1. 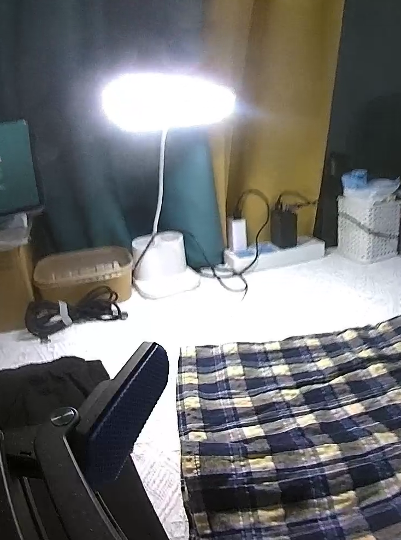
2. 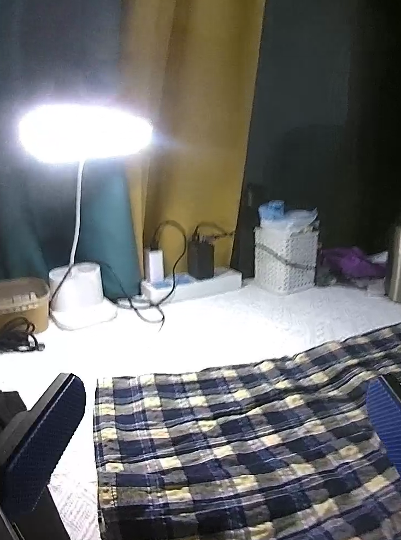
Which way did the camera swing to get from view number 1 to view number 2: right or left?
Right.
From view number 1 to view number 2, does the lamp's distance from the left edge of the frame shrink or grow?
Shrink.
